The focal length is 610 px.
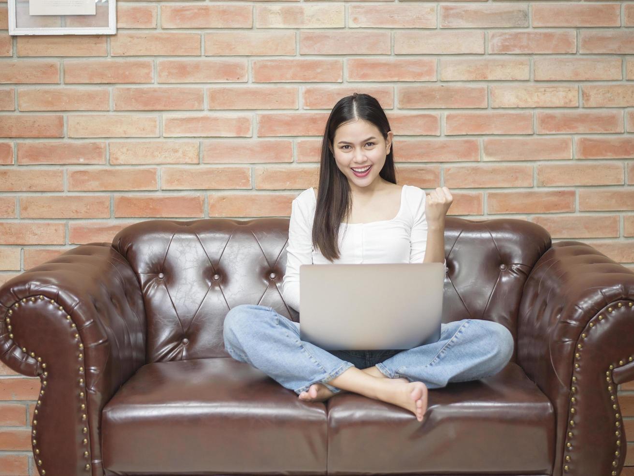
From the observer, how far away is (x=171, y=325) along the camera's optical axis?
1.90 metres

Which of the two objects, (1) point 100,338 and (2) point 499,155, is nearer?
(1) point 100,338

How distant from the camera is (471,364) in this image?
146 cm

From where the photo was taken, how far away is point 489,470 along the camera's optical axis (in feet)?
4.65

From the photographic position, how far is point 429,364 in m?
1.48

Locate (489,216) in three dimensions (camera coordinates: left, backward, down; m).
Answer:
(-0.62, -2.17, -0.08)

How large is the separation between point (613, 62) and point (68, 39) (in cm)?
192

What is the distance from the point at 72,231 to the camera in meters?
2.18

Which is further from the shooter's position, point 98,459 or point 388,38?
point 388,38

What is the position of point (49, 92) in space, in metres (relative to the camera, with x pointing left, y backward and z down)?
(0.93, -2.15, -0.51)

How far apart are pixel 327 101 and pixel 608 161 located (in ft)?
3.37

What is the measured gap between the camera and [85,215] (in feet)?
7.15

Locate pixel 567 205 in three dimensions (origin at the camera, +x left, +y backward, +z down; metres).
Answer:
(-0.90, -2.16, -0.12)

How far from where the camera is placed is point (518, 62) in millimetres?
2129

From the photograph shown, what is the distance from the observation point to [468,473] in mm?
1432

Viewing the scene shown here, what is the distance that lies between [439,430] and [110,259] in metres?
1.07

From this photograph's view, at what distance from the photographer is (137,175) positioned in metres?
2.17

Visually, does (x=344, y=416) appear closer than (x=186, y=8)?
Yes

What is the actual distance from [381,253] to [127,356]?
2.53ft

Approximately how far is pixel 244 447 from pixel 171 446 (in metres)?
0.17

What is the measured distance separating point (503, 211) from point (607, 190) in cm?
38
